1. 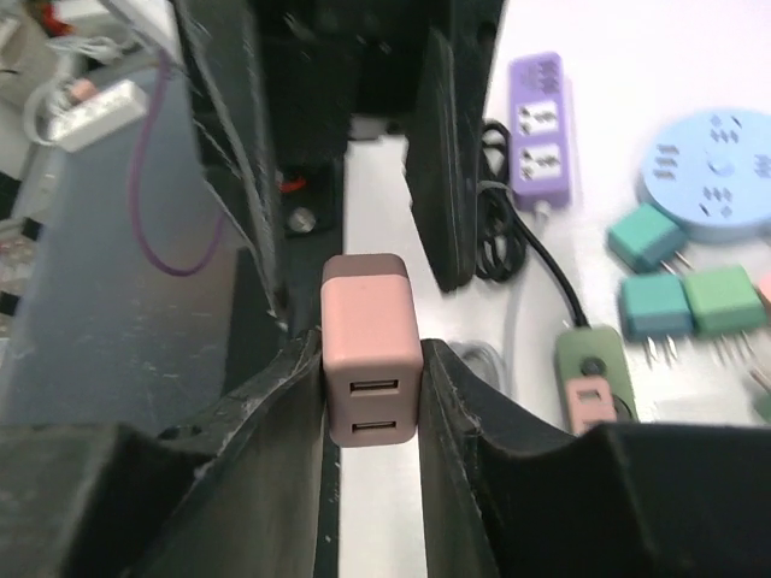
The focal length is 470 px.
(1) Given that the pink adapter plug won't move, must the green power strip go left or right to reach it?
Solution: left
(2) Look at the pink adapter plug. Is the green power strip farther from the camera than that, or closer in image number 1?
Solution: farther
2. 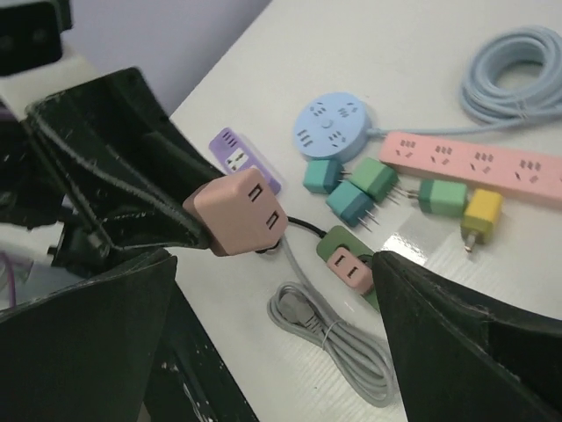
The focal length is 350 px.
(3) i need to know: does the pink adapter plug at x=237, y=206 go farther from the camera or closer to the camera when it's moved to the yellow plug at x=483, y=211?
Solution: farther
